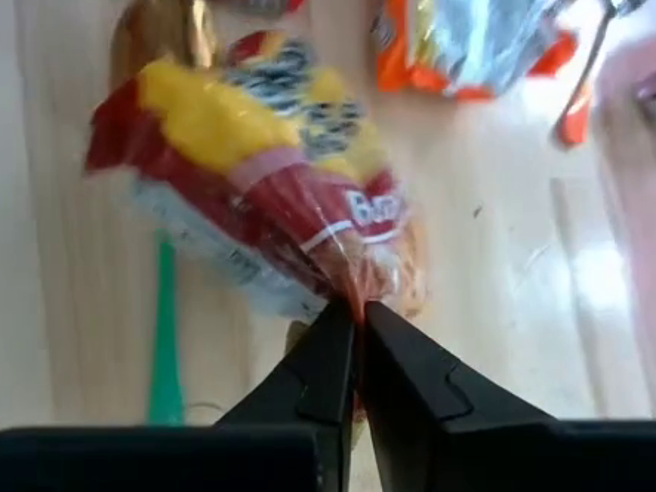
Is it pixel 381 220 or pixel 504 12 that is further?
pixel 504 12

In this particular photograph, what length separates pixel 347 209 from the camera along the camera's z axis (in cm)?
10.5

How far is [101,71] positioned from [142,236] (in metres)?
0.067

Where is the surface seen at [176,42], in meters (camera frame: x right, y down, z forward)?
(-0.051, -0.069, 0.162)

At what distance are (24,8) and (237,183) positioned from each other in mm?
147

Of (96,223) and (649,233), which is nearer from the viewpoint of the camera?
(96,223)

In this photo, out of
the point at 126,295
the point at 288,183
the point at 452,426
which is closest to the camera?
the point at 452,426

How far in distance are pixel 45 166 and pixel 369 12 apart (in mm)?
167

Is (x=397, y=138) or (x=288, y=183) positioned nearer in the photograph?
(x=288, y=183)

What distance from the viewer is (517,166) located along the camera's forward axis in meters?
0.263

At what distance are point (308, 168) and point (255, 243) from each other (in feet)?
0.065

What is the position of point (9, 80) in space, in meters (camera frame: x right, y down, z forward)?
(-0.117, -0.061, 0.173)

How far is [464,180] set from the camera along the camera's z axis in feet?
0.809

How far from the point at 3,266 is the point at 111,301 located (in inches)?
1.46

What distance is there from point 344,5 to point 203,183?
6.87 inches

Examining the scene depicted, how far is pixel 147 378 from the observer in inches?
6.84

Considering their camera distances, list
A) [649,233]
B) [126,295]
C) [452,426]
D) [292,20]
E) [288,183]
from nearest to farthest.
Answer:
1. [452,426]
2. [288,183]
3. [126,295]
4. [292,20]
5. [649,233]

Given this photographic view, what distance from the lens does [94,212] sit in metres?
0.176

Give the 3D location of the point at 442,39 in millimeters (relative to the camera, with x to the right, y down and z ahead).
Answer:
(51, -93, 217)

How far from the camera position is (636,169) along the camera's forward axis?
302mm

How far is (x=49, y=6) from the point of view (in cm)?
18.2

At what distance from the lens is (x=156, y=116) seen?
103 mm

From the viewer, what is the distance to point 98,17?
189mm
